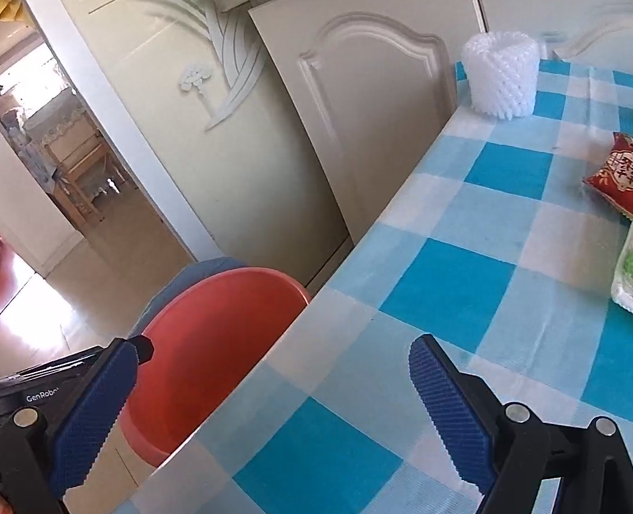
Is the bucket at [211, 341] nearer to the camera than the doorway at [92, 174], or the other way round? The bucket
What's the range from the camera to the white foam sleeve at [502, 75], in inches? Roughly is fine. About 9 inches
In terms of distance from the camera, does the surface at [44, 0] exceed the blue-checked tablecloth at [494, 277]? Yes
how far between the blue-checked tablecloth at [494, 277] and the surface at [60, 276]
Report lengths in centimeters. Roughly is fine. About 241 centimeters
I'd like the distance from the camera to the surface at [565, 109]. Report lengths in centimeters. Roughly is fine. About 24 centimeters
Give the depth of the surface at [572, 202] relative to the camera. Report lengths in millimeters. About 177 millimeters
